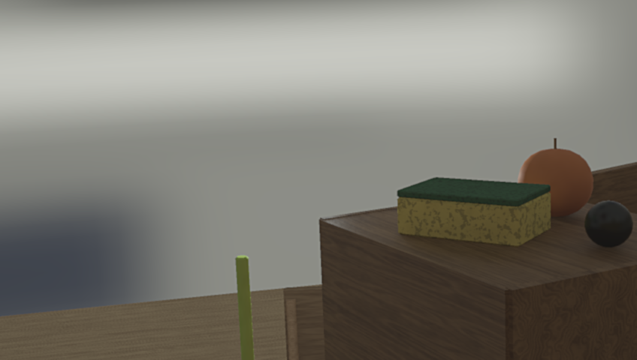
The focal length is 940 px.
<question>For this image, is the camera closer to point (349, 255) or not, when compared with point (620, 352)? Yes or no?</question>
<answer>No.</answer>
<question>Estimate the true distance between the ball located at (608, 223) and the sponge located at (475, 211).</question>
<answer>Approx. 11 cm.</answer>
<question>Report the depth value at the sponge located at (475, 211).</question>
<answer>Approx. 78 cm.</answer>
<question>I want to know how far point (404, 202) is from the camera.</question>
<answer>Approx. 82 cm.</answer>
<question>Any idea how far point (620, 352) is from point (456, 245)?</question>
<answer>Approx. 16 cm.</answer>
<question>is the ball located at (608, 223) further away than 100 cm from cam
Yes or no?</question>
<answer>No.</answer>
